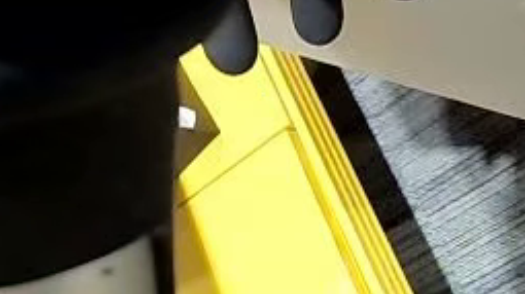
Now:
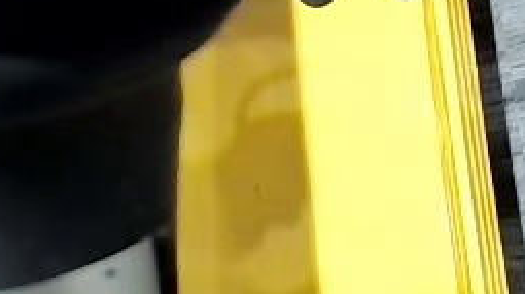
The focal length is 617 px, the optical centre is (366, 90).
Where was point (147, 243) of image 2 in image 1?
on the gripper
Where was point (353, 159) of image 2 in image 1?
out of view
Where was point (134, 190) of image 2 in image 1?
on the gripper
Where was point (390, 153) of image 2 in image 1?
out of view
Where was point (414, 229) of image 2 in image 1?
out of view
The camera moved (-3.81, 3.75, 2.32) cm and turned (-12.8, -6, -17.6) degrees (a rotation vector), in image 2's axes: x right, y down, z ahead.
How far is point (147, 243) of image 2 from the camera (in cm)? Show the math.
Match in image 1: it moves with the camera, so can't triangulate
Estimated depth ~ 7.2 cm
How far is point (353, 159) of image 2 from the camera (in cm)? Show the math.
Match in image 1: out of view, so can't triangulate
Estimated depth ~ 46.8 cm
